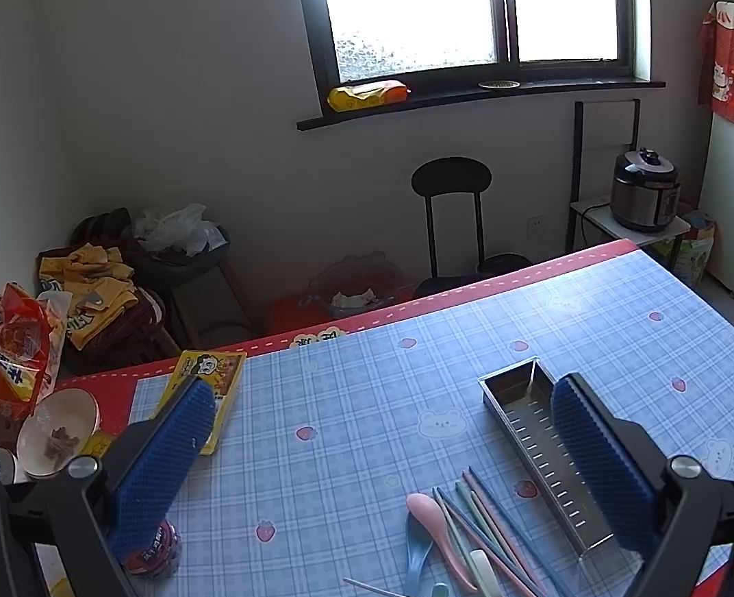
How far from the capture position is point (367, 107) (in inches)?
47.78

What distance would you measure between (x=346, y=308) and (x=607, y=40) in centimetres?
159.4

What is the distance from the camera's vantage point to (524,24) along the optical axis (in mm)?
1278

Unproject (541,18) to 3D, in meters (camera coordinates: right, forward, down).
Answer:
(0.678, 1.273, -1.079)

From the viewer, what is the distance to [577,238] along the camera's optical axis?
1647 mm

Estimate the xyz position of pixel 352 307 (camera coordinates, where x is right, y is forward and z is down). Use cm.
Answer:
(-4.9, 141.5, 3.0)

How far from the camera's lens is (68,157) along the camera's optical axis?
1.051 metres

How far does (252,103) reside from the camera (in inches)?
45.26

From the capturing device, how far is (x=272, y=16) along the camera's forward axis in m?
1.015

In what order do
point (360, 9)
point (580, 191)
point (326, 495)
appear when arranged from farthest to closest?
point (580, 191) > point (360, 9) > point (326, 495)

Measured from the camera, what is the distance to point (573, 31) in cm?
132.2

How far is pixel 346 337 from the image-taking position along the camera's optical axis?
728mm

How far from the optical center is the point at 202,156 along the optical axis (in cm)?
119.8

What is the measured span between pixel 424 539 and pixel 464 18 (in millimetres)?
1523

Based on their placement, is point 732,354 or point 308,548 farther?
point 732,354

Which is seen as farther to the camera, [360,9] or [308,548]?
[360,9]

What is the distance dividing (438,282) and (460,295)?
1.824 ft

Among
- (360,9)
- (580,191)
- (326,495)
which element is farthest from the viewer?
(580,191)

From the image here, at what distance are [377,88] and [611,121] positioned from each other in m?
0.995

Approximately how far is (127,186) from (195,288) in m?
0.427

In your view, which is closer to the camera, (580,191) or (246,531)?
(246,531)

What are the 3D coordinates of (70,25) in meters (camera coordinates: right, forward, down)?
(-0.923, 0.842, -0.797)

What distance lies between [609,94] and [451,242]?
912mm
